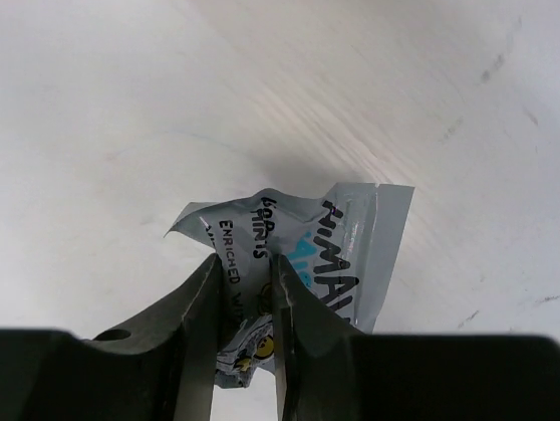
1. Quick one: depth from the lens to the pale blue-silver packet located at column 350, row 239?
148 millimeters.
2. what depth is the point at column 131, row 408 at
51 millimeters.
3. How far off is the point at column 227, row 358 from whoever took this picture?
127 millimeters.
